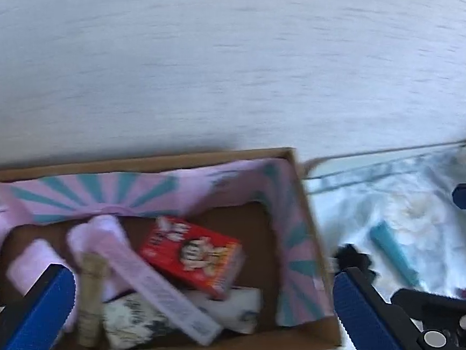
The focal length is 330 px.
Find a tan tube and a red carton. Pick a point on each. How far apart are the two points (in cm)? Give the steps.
Tan tube: at (90, 298), depth ≈ 30.3 cm
Red carton: at (191, 258), depth ≈ 30.3 cm
Gap in the image plane ≈ 10.9 cm
Depth gap = 30.3 − 30.3 = 0.0 cm
Total distance = √(gap in the image plane² + depth gap²) = √(10.9² + 0.0²) = 10.9 cm
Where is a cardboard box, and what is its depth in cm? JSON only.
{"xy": [312, 341], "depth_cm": 25.7}
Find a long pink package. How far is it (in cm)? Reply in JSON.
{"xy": [151, 287], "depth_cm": 30.1}
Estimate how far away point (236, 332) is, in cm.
30.3
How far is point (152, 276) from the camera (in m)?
0.303
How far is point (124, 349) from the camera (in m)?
0.288
